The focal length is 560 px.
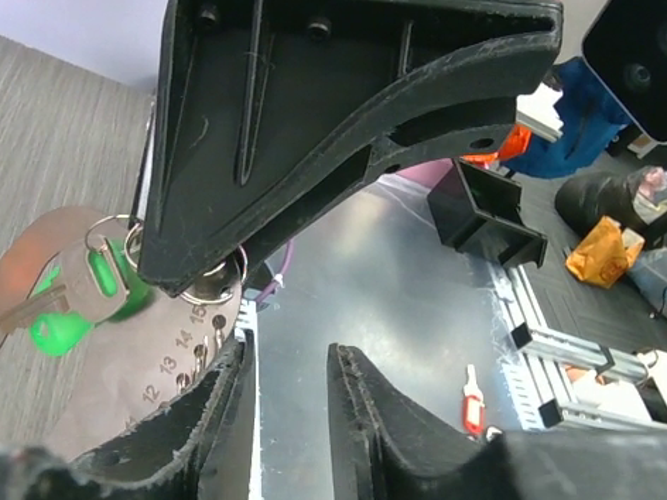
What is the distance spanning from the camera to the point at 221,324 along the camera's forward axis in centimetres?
15.2

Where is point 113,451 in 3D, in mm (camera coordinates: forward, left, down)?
(71, 30, 27)

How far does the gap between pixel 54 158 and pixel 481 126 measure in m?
0.482

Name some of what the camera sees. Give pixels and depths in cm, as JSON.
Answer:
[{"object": "green keys", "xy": [65, 328], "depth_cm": 16.3}]

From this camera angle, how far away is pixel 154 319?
0.509 ft

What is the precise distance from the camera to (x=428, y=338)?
655mm

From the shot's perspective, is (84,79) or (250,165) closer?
(250,165)

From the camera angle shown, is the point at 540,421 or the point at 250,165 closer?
the point at 250,165

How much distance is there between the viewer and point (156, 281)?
0.465 feet

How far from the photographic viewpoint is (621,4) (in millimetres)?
157

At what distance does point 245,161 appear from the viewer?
145 mm

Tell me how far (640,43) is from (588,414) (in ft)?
2.059

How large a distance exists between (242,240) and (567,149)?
1462 mm

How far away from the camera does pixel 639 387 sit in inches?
32.80

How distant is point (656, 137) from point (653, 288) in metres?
3.601

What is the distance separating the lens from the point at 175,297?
0.155 m

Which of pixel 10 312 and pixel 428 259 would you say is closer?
pixel 10 312

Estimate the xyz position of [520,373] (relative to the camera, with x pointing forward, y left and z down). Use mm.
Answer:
(706, -237, 157)
